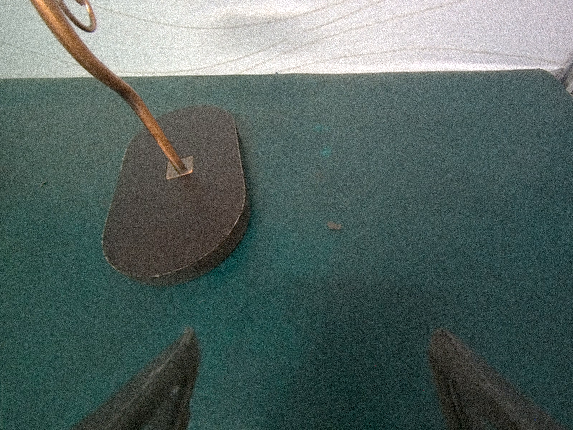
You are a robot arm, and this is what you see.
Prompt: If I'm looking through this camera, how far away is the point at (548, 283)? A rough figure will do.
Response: Depth: 16 cm.

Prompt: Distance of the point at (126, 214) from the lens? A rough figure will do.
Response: Maybe 23 cm.

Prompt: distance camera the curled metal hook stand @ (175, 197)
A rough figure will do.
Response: I'd say 24 cm.

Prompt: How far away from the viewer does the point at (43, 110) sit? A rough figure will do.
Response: Maybe 42 cm.

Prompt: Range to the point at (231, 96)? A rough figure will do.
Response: Its depth is about 38 cm.

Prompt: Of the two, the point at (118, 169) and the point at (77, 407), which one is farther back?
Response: That would be the point at (118, 169).

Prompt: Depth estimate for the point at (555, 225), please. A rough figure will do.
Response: 18 cm.

